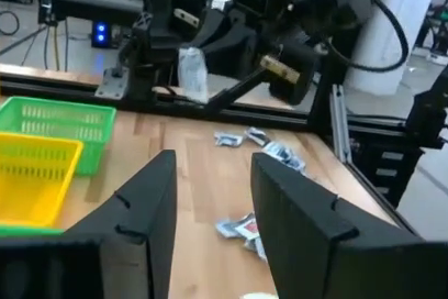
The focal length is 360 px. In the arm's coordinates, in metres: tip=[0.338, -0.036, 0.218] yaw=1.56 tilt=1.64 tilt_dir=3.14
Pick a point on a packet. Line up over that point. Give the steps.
Packet: at (191, 69)
Going straight down, the gripper lands: below the image
Error right in the image ~ -0.003 m
Error up in the image ~ 0.234 m
Image right, in the arm's axes = (cos(yaw), sin(yaw)) = (cos(1.56), sin(1.56)) = (0.011, 1.000)
Image up, in the arm's axes = (-sin(yaw), cos(yaw)) = (-1.000, 0.011)
Move = error right * image right + error up * image up = -0.003 * (0.011, 1.000) + 0.234 * (-1.000, 0.011) = (-0.234, 0.000) m
Target = tip + move = (0.338, -0.036) + (-0.234, 0.000) = (0.104, -0.036) m
Distance to move = sqrt((-0.234)**2 + 0.000**2) = 0.234 m
Lined up before moving (within 0.02 m)? 0.234 >= 0.02, so no
